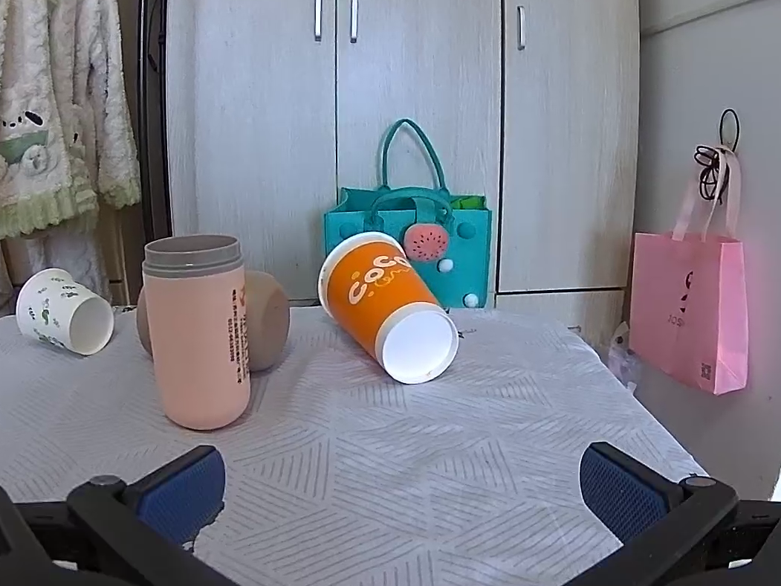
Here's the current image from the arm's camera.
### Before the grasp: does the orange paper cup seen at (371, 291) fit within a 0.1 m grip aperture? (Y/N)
Y

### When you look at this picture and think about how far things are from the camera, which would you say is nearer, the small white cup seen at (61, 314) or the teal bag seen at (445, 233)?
the small white cup

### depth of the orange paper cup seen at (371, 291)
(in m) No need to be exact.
0.42 m

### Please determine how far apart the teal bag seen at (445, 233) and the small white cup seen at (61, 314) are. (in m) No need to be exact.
0.68 m

